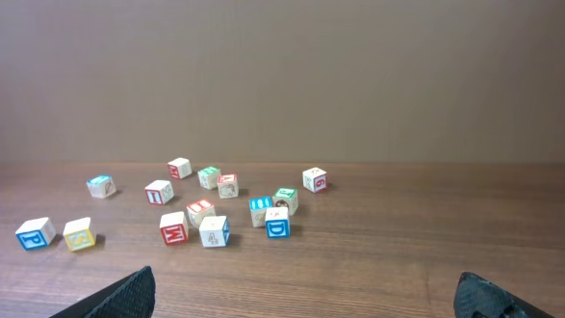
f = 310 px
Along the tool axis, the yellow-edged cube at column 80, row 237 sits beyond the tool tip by 27.1 cm.
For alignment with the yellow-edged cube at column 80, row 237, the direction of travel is left.
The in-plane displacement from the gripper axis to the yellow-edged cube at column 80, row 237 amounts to 30.7 cm to the left and 18.4 cm down.
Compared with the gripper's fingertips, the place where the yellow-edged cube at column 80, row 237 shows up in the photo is higher.
